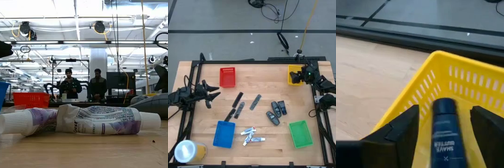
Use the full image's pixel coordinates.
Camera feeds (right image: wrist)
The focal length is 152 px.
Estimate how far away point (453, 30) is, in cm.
164.9
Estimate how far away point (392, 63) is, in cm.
25.4
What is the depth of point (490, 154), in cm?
7.9
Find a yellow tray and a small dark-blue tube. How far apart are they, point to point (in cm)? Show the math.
Yellow tray: at (499, 89), depth ≈ 14.8 cm
Small dark-blue tube: at (444, 124), depth ≈ 14.2 cm
Offset across the image ≈ 6.4 cm
Depth offset = 14.8 - 14.2 = 0.6 cm
Total distance = √(offset across the image² + depth offset²) = √(6.4² + 0.6²) = 6.4 cm
